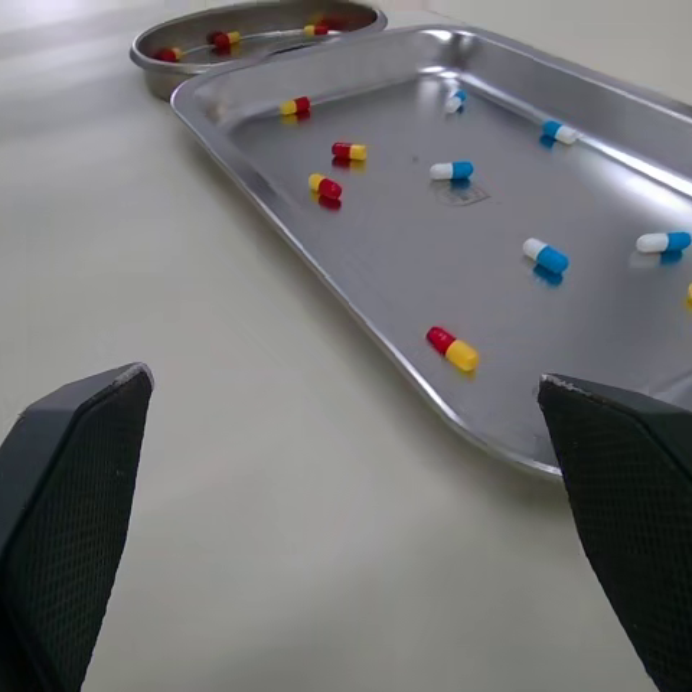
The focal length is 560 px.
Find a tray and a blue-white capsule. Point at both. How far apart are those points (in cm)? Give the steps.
Tray: pixel (420, 253), depth ≈ 23.3 cm
Blue-white capsule: pixel (653, 241), depth ≈ 22.1 cm
Gap in the image plane ≈ 9.1 cm
Depth gap = 23.3 - 22.1 = 1.2 cm
Straight-line distance = sqrt(gap in the image plane^2 + depth gap^2) = sqrt(9.1^2 + 1.2^2) = 9.2 cm
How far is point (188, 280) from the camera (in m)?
0.229
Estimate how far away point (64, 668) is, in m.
0.064
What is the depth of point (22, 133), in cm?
34.0
